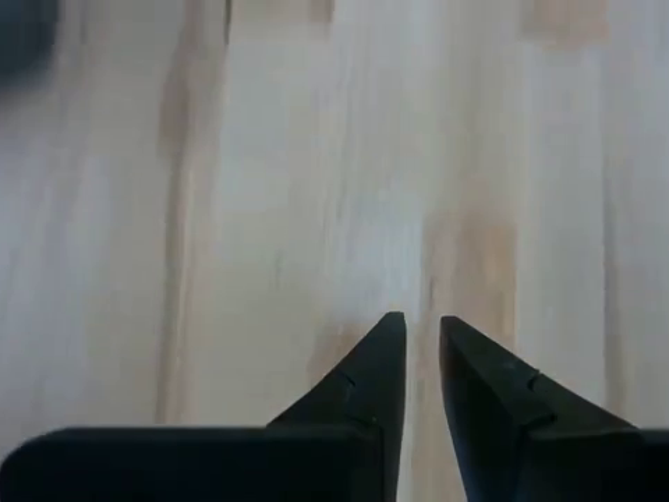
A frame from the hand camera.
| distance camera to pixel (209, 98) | 0.196 metres |
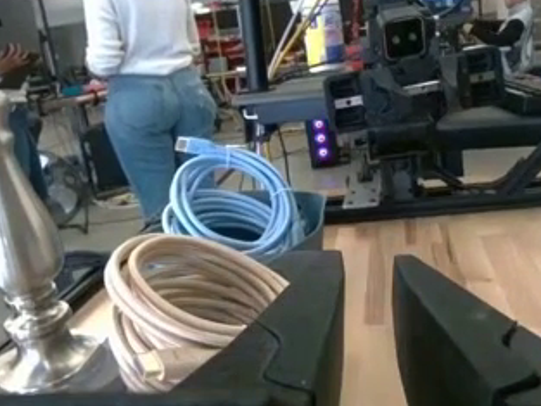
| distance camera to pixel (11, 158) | 0.411 metres |
